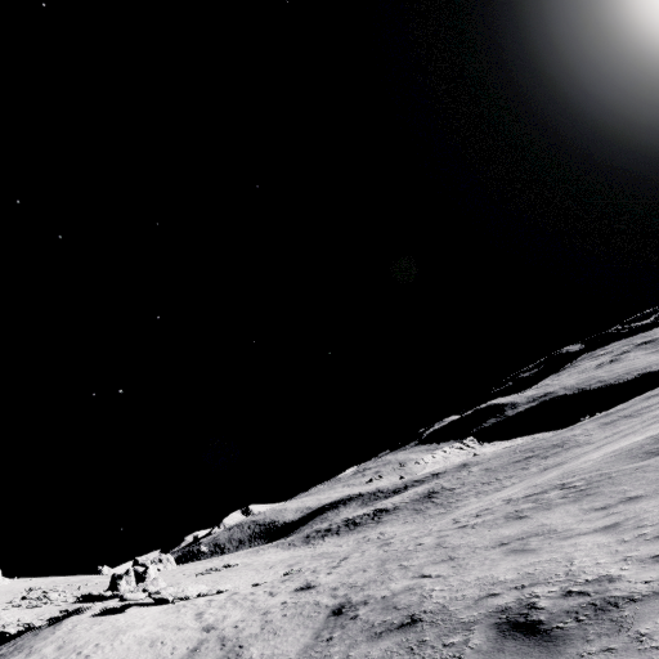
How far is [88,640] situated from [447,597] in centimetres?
1183

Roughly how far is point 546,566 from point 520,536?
3659 millimetres

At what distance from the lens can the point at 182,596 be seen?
1715 cm

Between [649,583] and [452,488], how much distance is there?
202 ft

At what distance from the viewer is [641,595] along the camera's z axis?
3720mm

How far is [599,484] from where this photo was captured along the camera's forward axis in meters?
11.4

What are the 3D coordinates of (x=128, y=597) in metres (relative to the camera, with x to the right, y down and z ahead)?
(-7.90, 10.64, 15.50)

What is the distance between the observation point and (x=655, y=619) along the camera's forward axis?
3.25m

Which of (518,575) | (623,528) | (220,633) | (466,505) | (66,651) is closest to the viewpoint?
(518,575)

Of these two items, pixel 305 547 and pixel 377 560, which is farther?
pixel 305 547

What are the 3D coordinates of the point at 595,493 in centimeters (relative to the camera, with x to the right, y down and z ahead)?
(681, 429, 1041)

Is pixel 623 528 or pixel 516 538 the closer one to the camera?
pixel 623 528

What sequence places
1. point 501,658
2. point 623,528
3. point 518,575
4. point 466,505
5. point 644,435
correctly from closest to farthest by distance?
point 501,658 → point 518,575 → point 623,528 → point 644,435 → point 466,505

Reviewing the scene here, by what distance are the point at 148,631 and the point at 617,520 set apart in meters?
12.8

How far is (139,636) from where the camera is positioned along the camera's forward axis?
11405 millimetres

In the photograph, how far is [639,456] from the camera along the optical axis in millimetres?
14405

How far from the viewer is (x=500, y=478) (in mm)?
50827

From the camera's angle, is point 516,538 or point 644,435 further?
point 644,435

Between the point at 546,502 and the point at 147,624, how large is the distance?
514 inches

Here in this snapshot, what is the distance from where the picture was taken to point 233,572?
155 ft

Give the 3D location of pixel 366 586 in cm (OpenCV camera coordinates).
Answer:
(93, 659, 1011)

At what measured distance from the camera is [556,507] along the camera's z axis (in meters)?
10.6

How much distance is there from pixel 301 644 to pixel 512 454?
6858 centimetres
